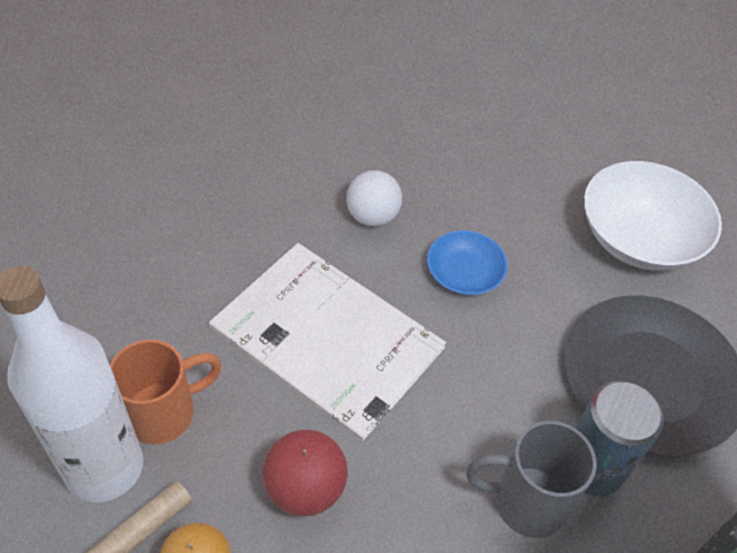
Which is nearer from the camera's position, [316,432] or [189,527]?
[189,527]

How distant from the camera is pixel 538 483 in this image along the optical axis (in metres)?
0.84

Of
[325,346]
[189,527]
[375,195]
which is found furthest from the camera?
[375,195]

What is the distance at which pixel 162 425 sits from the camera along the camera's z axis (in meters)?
0.82

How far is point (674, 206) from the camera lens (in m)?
1.05

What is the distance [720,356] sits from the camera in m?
0.93

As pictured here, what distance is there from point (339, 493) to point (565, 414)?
10.47 inches

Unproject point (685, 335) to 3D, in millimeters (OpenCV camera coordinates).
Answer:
(358, 67, 947)

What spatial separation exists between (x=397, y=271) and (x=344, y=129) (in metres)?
0.24

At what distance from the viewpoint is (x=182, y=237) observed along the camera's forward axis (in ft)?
3.30

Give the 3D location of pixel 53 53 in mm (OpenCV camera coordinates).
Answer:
(-441, -312, 1190)

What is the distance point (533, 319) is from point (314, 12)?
613 millimetres

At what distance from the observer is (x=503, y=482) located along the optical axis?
794mm

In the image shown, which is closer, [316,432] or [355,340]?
[316,432]

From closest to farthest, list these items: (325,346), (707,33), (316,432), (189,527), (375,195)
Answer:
(189,527)
(316,432)
(325,346)
(375,195)
(707,33)

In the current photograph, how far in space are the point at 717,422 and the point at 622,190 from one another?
320 millimetres

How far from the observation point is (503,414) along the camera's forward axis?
88.6 centimetres

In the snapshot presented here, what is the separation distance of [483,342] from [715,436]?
259mm

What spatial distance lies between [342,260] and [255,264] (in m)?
0.10

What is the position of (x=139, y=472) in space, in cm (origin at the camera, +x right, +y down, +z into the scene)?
(-22.2, 19.1, 82.6)

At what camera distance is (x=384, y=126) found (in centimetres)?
113.8

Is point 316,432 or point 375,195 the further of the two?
point 375,195

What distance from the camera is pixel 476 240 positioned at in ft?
3.31
